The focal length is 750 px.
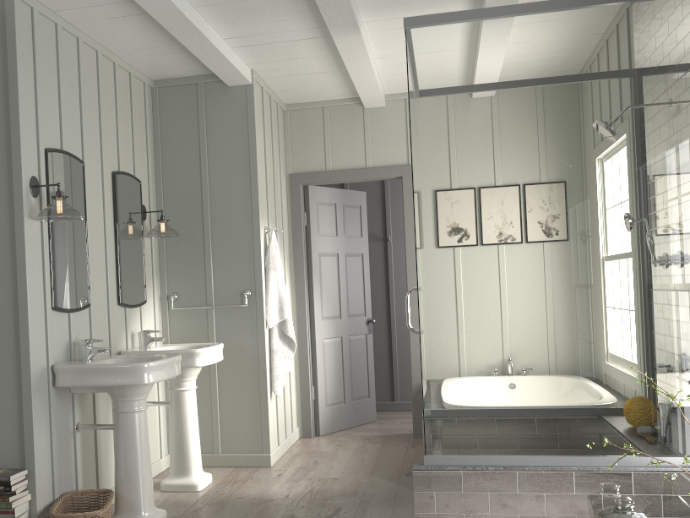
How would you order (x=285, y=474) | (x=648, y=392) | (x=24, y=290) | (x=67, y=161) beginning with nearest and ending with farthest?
(x=648, y=392)
(x=24, y=290)
(x=67, y=161)
(x=285, y=474)

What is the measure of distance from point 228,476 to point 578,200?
3003 millimetres

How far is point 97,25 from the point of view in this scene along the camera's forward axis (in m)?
4.21

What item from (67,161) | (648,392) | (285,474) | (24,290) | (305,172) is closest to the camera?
(648,392)

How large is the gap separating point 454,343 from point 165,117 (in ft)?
10.2

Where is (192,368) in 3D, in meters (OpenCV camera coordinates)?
(-0.96, 0.69, 4.62)

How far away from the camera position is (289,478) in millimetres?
4809

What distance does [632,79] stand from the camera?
3.12 meters

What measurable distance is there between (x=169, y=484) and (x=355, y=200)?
10.4 ft

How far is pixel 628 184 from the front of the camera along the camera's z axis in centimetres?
311

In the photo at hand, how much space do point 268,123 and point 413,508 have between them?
3.04 meters

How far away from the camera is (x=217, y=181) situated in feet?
17.3

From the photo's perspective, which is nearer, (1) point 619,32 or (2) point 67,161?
(1) point 619,32

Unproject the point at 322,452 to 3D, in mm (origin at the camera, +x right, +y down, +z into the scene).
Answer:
(-173, 1455, 5568)

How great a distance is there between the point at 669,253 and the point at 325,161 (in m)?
3.53

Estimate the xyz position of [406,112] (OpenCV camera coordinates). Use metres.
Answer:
(0.49, -1.17, 6.13)

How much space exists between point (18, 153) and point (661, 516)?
3.28 metres

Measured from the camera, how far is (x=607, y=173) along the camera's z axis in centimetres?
312

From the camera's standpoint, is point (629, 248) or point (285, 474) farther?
point (285, 474)

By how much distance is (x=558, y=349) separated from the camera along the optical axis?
313cm

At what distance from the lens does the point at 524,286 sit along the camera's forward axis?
3.15 meters

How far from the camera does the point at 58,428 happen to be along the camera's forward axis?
12.3ft

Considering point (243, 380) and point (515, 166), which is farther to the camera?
point (243, 380)
